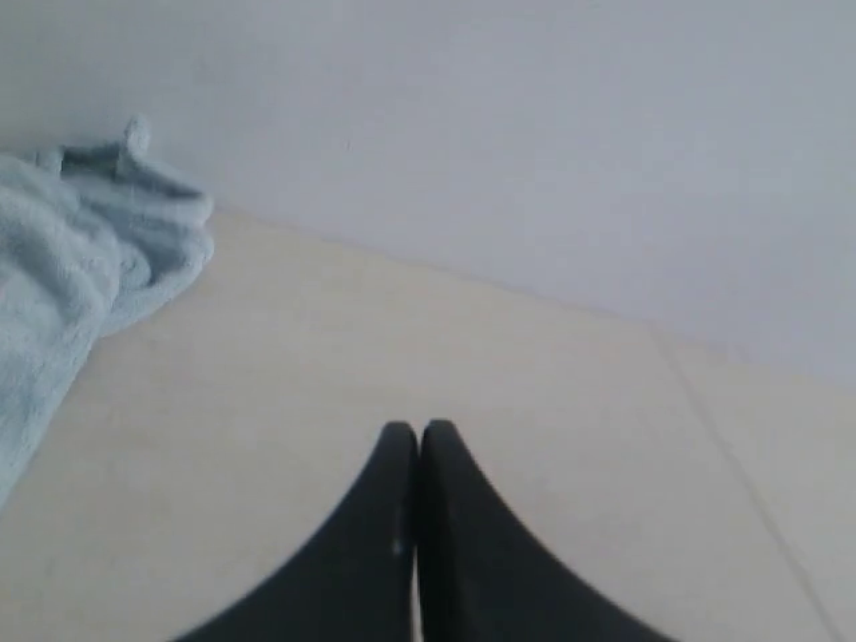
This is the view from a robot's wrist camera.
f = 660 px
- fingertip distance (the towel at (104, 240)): 427 mm.
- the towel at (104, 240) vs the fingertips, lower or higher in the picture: Higher.
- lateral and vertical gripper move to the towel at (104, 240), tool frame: Left 224 mm, then down 59 mm.
